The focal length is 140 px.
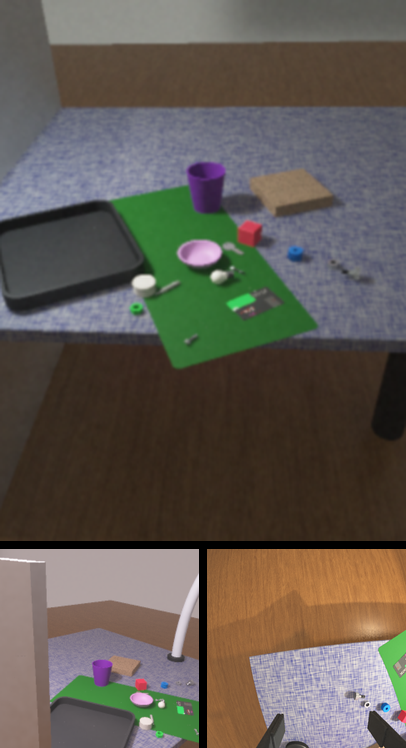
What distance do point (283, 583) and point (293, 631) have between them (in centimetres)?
42.0

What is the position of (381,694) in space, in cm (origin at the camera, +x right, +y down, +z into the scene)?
(23.8, 14.2, 37.2)

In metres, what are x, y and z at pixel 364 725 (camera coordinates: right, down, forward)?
(0.197, 0.259, 0.381)

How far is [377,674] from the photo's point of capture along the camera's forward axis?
0.369 meters

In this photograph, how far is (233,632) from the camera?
108.6cm

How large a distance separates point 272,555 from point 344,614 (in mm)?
846

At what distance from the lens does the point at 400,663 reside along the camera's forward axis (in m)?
0.360

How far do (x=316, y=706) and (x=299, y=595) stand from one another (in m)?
0.885

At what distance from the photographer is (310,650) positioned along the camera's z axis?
377 mm

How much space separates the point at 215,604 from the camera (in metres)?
1.081

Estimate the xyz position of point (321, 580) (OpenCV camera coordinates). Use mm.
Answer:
(114, -550, 1017)

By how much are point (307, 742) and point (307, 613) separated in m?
0.881

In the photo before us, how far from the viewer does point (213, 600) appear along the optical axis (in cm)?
108.0

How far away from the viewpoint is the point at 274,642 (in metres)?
1.069

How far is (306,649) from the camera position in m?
0.378

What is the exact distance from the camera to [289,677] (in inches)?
15.16

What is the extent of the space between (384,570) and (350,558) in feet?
1.079
